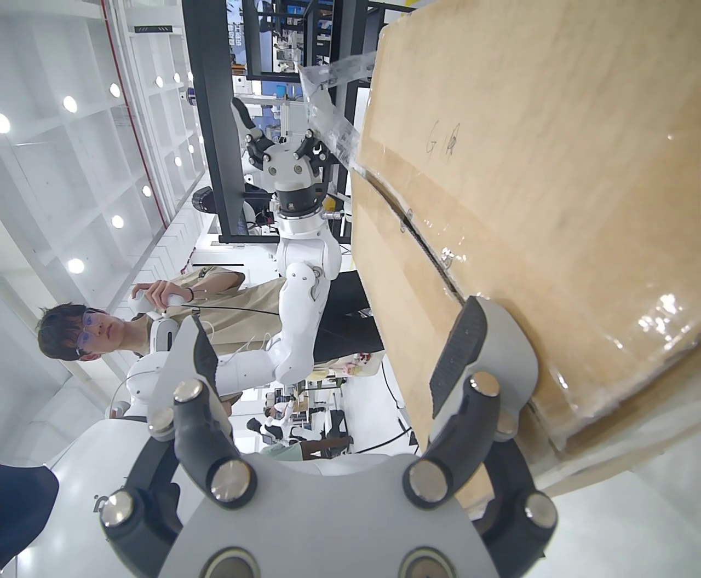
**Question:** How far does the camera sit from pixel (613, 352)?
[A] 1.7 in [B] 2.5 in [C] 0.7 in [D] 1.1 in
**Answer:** B

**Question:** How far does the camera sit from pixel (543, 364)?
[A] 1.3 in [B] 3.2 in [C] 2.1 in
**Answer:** B

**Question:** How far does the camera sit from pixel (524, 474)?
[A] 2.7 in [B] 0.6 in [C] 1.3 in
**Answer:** A

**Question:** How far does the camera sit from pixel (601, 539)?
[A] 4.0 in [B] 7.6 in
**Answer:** B

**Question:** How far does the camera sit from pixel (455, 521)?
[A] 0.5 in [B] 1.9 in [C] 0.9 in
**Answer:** B

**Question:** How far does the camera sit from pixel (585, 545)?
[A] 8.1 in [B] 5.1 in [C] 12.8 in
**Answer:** A

